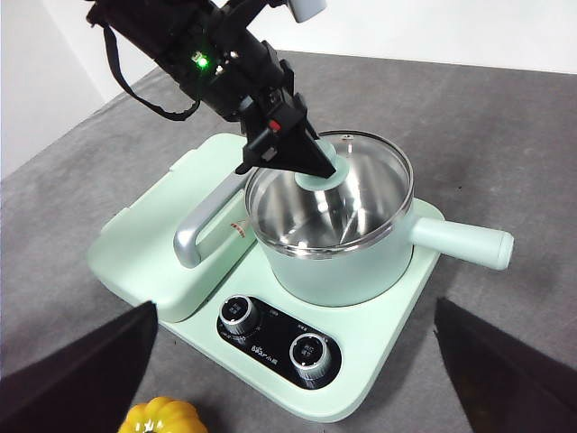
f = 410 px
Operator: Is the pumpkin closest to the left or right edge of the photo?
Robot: left
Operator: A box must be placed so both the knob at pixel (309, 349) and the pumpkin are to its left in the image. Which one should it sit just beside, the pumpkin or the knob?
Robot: the knob
